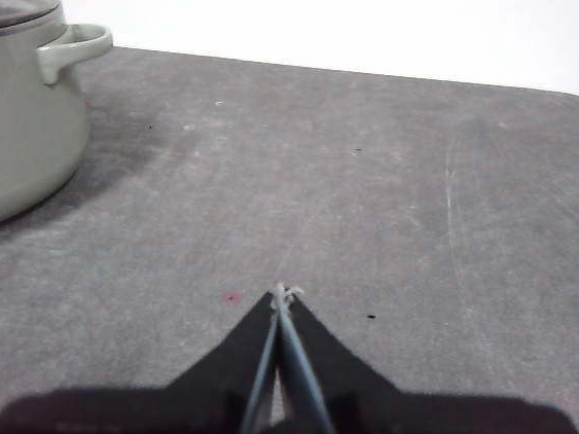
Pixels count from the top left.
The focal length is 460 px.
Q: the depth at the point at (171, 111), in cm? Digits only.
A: 53.4
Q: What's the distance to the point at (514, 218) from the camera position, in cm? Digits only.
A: 40.4
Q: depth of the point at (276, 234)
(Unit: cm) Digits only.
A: 35.5
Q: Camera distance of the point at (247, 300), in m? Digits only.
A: 0.295
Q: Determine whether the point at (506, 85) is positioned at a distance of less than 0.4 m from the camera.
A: No.
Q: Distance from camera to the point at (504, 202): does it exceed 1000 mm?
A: No.
